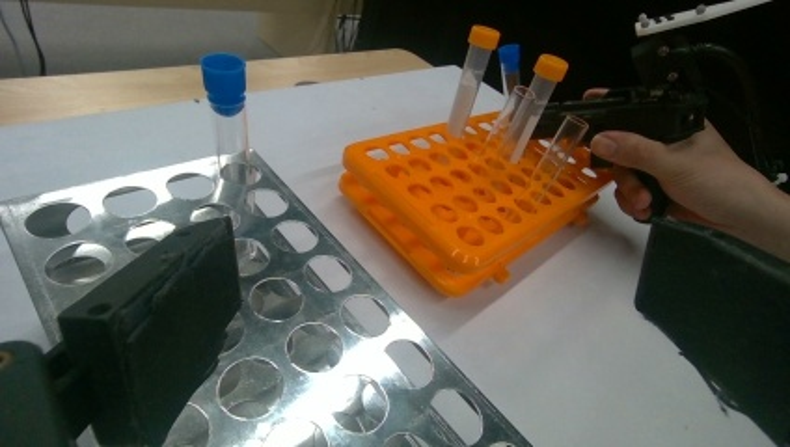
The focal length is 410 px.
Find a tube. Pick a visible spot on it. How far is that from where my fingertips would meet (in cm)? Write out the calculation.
Where the fingertips would meet: pixel (430, 230), depth ≈ 11.2 cm
Tube: pixel (483, 36), depth ≈ 28.9 cm
Ahead = object depth - fingertip depth = 28.9 - 11.2 = 17.7 cm
Right of the fingertips ≈ 5.4 cm
Down from the fingertips ≈ -13.6 cm
Total distance = sqrt(ahead^2 + right^2 + down^2) = sqrt(17.7^2 + 5.4^2 + (-13.6)^2) = 23.0 cm
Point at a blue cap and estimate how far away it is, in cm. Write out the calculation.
Location: (222, 67)
Edge pixels: (223, 54), (223, 114)
Span in pixels = 114 - 54 = 60 px
Real span ≈ 2.3 cm
Depth = focal length * real span / span in pixels = 410 * 2.3 / 60 = 15.7 cm
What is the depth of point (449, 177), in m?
0.288
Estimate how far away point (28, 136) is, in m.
0.268
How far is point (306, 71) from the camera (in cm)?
50.5
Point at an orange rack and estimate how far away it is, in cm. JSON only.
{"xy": [451, 202], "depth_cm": 26.7}
